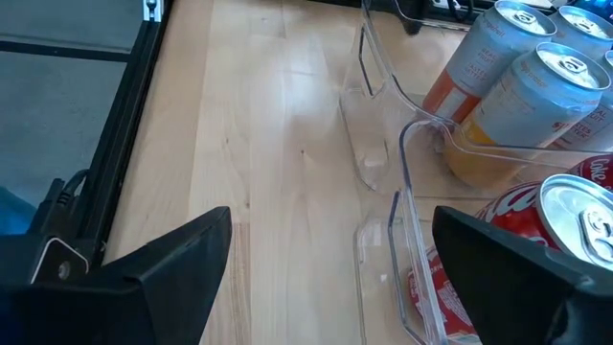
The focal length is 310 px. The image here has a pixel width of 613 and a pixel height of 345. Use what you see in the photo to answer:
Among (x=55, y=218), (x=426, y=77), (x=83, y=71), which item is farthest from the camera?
(x=83, y=71)

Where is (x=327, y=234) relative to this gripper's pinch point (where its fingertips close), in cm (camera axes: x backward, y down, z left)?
(-14.7, 3.0, -0.5)

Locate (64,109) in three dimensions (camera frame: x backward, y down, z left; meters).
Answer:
(-1.200, -0.250, 0.943)

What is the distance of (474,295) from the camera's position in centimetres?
8.7

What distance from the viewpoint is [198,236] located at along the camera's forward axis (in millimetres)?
82

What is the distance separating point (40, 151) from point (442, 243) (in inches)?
54.46

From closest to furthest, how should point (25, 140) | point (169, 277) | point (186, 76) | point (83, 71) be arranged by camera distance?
point (169, 277), point (186, 76), point (25, 140), point (83, 71)

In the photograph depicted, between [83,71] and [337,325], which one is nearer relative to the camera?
[337,325]

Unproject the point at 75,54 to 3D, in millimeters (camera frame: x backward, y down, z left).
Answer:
(-1374, -532, 1033)

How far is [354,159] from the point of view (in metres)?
0.31

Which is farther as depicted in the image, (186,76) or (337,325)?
(186,76)

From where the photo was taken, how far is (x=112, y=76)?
134.6 cm

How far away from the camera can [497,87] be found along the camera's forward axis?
0.26 meters

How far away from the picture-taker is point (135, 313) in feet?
0.19

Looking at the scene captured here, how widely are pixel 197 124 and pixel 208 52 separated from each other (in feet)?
0.38

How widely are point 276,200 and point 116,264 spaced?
19.8 centimetres

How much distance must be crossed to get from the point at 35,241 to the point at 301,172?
0.19 meters

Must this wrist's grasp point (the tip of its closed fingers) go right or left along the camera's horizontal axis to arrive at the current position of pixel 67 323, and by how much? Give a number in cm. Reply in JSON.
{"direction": "left", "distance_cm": 4.4}

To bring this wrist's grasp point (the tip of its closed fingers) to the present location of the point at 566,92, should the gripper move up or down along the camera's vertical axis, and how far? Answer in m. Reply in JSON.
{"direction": "up", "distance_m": 0.077}

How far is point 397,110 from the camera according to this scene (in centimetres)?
36.9

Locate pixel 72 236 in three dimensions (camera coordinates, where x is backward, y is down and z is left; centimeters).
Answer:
(-20.7, 4.1, 15.8)

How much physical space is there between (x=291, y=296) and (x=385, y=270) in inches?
3.07

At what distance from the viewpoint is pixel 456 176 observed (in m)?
0.32

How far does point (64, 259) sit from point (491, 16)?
34.8 cm

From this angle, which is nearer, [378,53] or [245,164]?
[245,164]

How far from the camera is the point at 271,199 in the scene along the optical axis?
26.5 centimetres

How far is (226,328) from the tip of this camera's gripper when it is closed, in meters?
0.14
